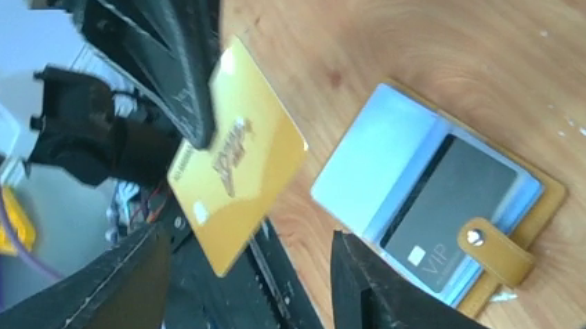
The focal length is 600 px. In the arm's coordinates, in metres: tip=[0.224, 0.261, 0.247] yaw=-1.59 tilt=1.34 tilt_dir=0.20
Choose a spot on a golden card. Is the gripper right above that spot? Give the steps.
Golden card: at (230, 179)
Going straight down, the gripper lands at: (569, 324)
Error right in the image ~ -0.052 m
Error up in the image ~ 0.042 m
Image right, in the arm's axes = (cos(yaw), sin(yaw)) = (cos(-1.59), sin(-1.59)) = (-0.019, -1.000)
Image up, in the arm's axes = (-sin(yaw), cos(yaw)) = (1.000, -0.019)
Move = error right * image right + error up * image up = -0.052 * (-0.019, -1.000) + 0.042 * (1.000, -0.019) = (0.043, 0.051) m
Goal = tip + move = (0.224, 0.261) + (0.043, 0.051) = (0.267, 0.312) m
Length of the move = sqrt(0.043**2 + 0.051**2) = 0.067 m
Lined up (within 0.02 m)? 0.067 >= 0.02, so no
